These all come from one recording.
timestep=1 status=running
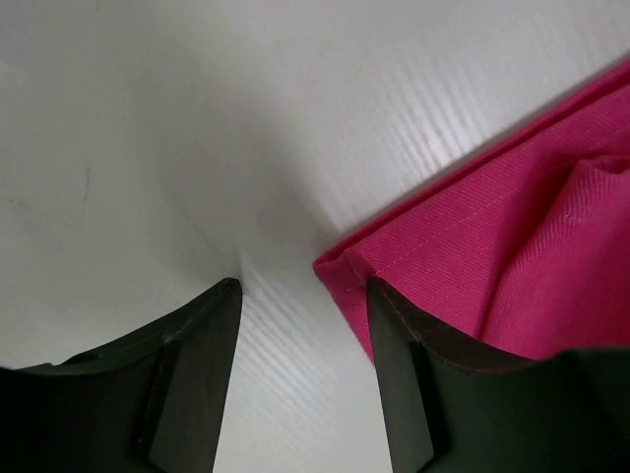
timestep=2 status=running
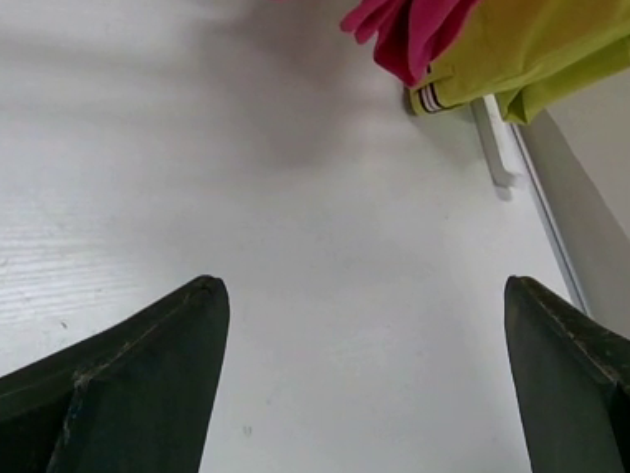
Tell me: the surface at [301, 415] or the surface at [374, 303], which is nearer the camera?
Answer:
The surface at [301, 415]
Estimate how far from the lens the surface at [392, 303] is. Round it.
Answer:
23 inches
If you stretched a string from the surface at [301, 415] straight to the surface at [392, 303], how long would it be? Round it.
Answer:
6 inches
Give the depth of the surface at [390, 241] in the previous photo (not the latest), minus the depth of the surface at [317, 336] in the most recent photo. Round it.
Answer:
-15 inches
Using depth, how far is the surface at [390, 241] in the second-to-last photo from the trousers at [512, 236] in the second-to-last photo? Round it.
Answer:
2 inches
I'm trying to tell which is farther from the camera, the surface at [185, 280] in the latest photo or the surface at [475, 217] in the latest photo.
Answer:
The surface at [475, 217] in the latest photo
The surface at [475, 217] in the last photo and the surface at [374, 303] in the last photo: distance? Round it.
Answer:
8 inches
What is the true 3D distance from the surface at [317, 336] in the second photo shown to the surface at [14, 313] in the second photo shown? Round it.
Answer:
9 inches
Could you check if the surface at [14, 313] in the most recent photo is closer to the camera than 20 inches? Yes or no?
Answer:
Yes
